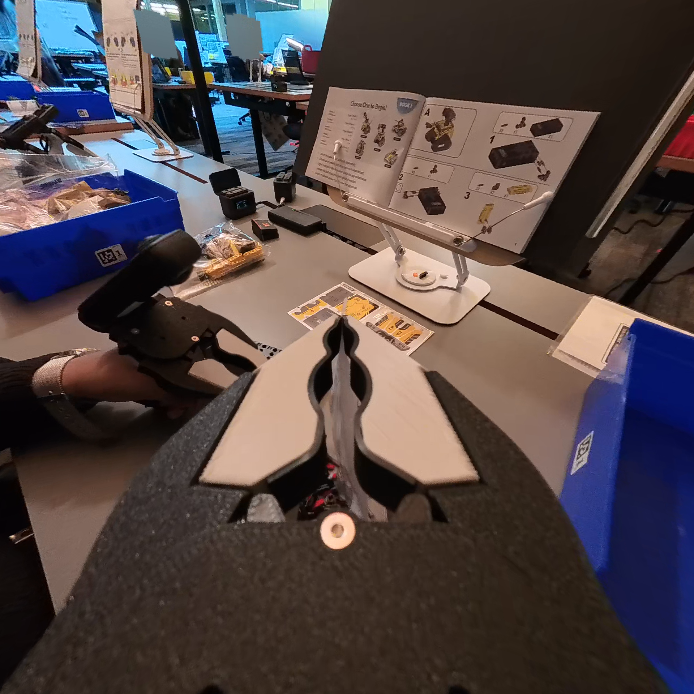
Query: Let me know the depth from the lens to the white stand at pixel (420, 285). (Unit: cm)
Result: About 51.5 cm.
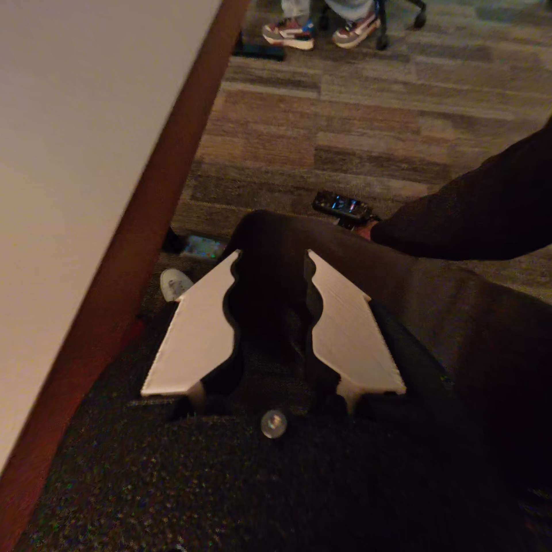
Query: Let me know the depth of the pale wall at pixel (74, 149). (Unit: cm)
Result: About 10.0 cm.
